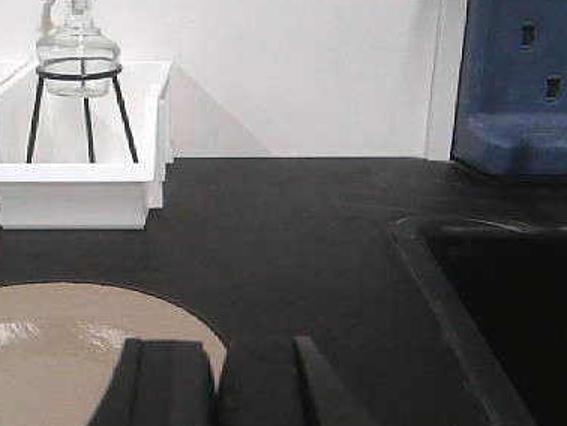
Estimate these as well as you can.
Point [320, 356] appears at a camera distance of 11 cm.
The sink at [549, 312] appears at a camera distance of 69 cm.
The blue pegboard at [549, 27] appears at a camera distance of 78 cm.
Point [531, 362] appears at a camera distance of 70 cm.
